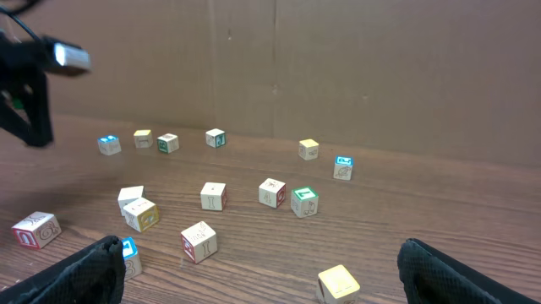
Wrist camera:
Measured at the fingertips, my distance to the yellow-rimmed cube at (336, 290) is 193 mm.
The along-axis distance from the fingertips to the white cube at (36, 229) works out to 183 mm.
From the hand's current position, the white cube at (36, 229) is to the left.
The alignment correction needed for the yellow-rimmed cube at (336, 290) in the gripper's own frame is 63 mm to the right and 150 mm down.
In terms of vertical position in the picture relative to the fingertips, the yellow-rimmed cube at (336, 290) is further down.
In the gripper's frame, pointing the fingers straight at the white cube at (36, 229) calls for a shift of 278 mm to the left and 149 mm down.
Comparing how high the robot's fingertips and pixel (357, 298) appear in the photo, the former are higher.
